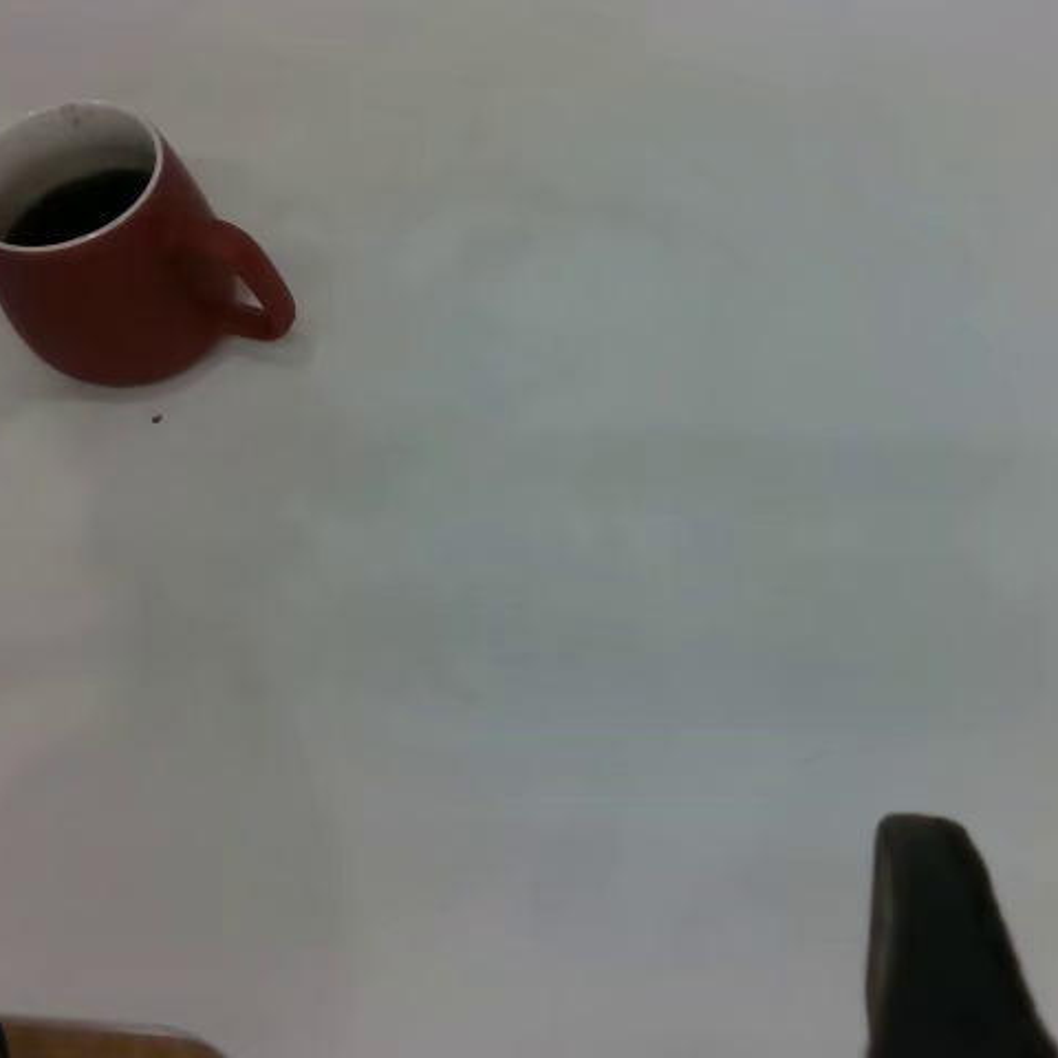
How about the cup, does it exceed 200mm across? Format: JSON
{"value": false}
Estimate depth: the cup. [millimeters] Format: JSON
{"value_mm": 515}
